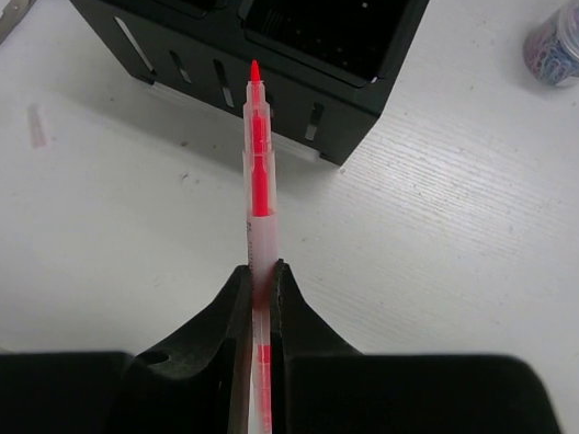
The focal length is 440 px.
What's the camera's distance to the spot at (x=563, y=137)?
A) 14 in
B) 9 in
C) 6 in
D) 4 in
A
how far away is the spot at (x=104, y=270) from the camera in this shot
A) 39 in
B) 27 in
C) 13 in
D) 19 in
C
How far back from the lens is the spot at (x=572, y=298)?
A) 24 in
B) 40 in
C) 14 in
C
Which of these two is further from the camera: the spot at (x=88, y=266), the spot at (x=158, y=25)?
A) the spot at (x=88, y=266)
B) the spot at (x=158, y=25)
A
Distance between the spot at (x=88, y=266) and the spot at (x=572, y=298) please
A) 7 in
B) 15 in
B
